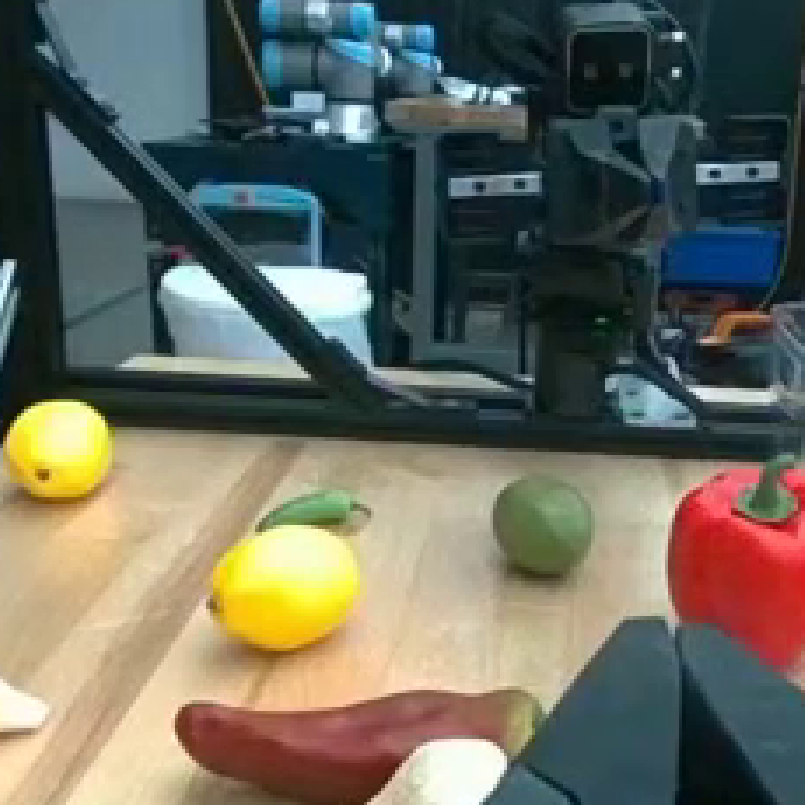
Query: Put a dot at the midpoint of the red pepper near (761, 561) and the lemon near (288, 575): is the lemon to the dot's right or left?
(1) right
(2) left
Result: (2) left
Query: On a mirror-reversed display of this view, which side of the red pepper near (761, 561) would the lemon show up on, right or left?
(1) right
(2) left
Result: (1) right
